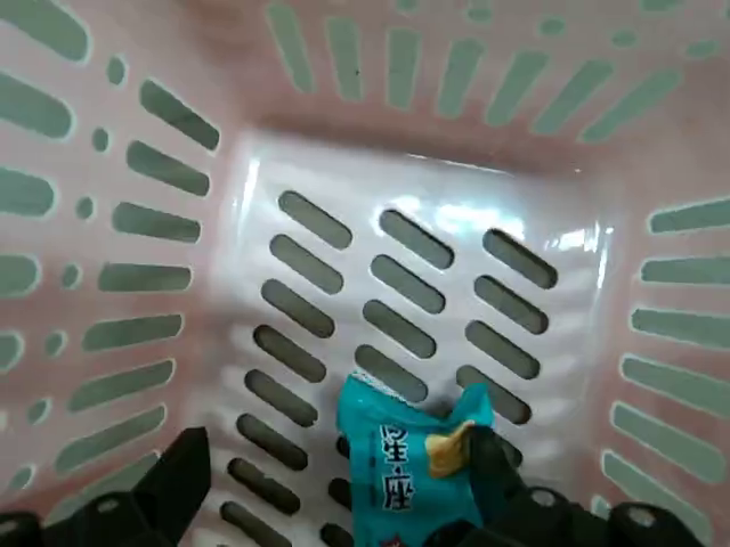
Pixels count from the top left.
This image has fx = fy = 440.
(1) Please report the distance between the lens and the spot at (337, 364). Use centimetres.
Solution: Around 17.5 cm
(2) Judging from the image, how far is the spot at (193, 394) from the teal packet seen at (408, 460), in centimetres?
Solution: Around 8.6 cm
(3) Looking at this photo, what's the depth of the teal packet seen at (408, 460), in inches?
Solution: Around 6.0 in
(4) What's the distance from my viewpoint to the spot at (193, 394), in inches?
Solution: Around 6.7 in
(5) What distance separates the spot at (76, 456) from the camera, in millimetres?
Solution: Around 114 mm
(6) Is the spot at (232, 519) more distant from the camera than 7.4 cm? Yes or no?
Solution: Yes
